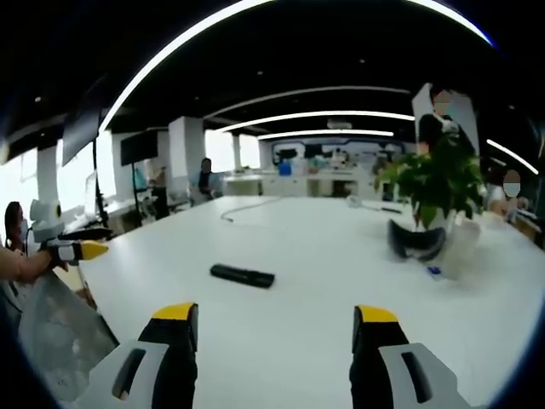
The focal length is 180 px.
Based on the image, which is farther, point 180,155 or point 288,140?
point 288,140

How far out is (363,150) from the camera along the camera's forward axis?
190.80 inches

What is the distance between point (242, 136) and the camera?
17.279 feet

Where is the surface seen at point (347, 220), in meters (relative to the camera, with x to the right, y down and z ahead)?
(0.300, 0.000, 0.685)

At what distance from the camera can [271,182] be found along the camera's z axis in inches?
113.04

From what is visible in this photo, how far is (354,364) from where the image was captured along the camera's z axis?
0.064 m

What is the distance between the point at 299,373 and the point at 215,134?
18.217 ft

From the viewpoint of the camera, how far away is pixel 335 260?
16.30 inches

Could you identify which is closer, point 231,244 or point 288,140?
point 231,244

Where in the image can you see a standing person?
[431, 128]

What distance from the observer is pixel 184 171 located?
3.566 metres

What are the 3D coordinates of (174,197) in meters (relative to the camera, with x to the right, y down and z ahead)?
(-1.905, -0.443, 3.097)

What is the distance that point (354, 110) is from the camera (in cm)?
358.3

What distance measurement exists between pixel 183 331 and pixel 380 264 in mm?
427

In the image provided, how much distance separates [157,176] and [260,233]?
222.9cm

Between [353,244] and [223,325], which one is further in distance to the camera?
[353,244]

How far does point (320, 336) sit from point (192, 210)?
1.024m

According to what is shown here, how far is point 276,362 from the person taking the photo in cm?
18.0
